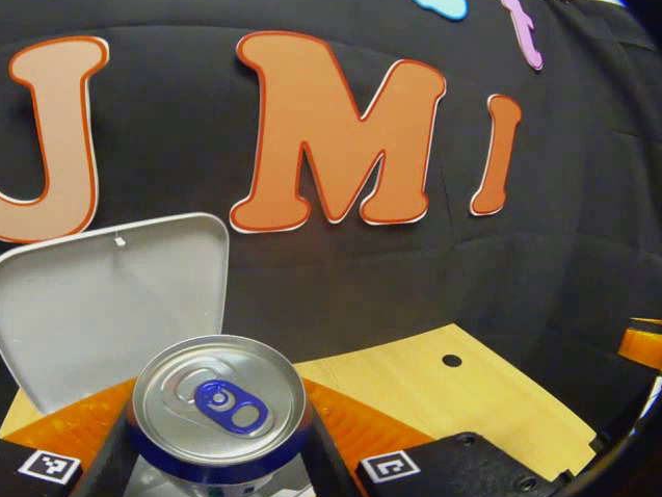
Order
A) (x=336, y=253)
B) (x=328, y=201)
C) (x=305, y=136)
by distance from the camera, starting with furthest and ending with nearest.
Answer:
(x=336, y=253), (x=328, y=201), (x=305, y=136)

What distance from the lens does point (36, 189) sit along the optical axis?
293 mm

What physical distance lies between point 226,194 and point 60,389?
0.333m

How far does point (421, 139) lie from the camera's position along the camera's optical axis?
53.7 cm

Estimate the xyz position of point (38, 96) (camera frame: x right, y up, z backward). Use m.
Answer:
(-0.322, 0.211, -0.237)

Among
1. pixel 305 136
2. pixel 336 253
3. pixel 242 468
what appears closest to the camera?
pixel 242 468

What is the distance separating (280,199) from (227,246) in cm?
19.2

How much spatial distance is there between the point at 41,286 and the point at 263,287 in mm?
388

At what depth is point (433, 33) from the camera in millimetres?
490

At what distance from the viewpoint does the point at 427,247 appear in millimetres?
679

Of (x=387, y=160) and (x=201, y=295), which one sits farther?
(x=387, y=160)

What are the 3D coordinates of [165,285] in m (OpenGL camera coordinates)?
(-0.134, -0.036, -0.247)

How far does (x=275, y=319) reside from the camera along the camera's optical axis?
585 mm

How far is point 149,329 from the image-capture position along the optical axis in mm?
252

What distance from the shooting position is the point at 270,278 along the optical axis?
1.733 ft

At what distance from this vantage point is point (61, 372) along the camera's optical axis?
0.187m

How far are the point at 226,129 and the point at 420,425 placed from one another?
2.240 ft

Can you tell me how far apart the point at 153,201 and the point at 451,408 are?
72.8cm

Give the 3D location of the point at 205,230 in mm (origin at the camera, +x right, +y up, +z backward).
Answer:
(-101, 17, -254)

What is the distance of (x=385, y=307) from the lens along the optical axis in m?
0.710

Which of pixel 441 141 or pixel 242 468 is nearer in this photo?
pixel 242 468

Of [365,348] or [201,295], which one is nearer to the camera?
[201,295]

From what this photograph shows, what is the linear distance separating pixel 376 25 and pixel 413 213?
37.3 centimetres
